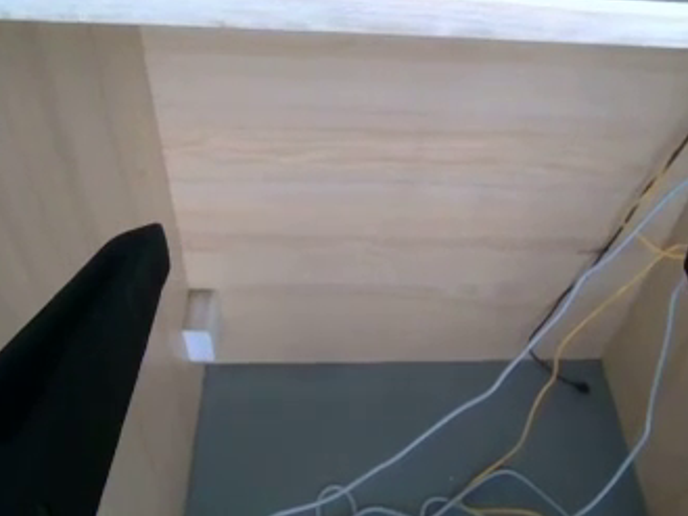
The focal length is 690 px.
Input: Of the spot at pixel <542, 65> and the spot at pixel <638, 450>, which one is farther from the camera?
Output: The spot at pixel <638, 450> is the farther one.
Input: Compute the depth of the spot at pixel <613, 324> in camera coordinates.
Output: 51.5 inches, roughly.
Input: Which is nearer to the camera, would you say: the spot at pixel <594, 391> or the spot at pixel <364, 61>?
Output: The spot at pixel <364, 61>, by the look of it.
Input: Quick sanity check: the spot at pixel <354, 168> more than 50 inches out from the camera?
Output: No
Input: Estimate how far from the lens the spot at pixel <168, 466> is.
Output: The camera is 41.2 inches from the spot at pixel <168, 466>.
